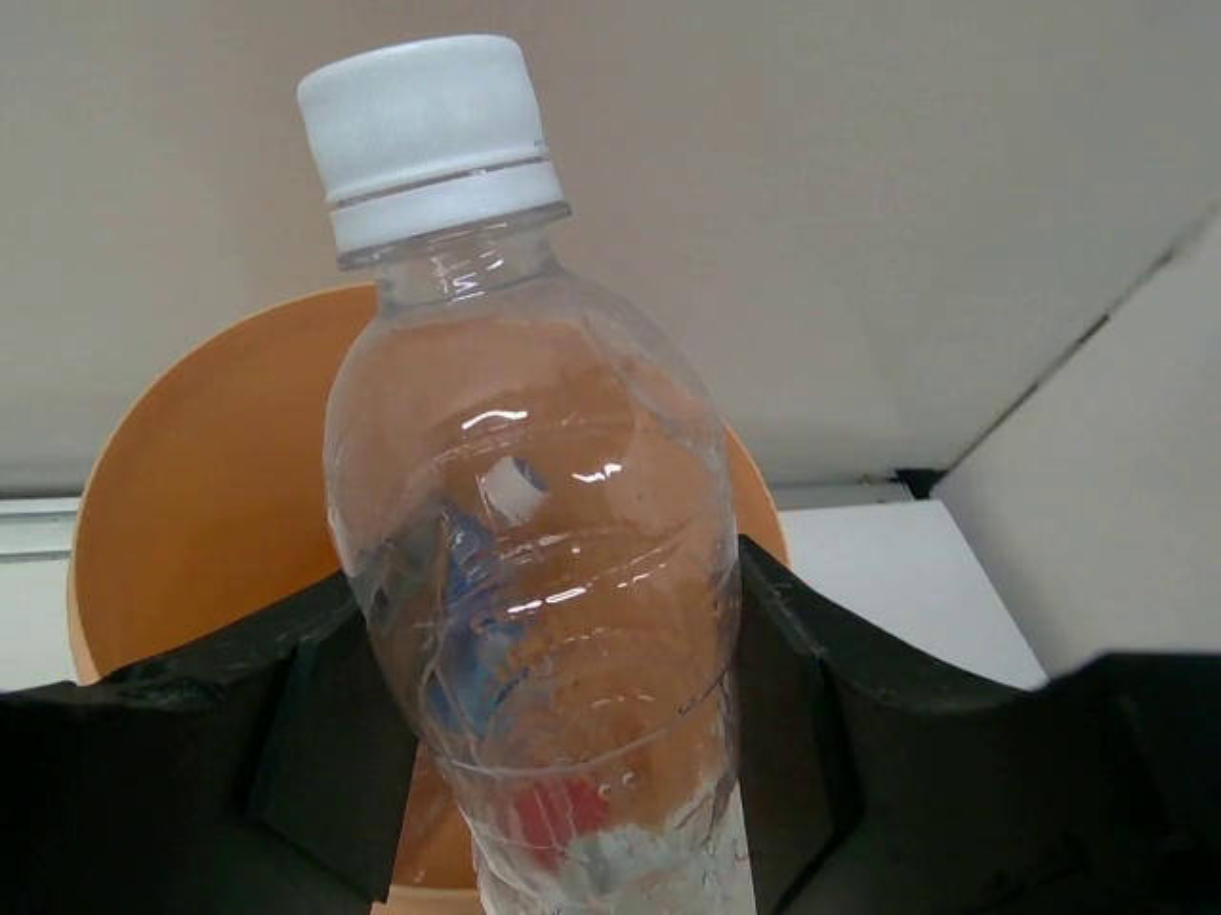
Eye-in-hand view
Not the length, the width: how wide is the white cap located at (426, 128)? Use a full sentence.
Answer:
From the image, the width of the white cap located at (426, 128) is estimated at 31 millimeters.
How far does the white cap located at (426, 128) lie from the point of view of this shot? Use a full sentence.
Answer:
Seen from the camera, the white cap located at (426, 128) lies at a depth of 97 millimeters.
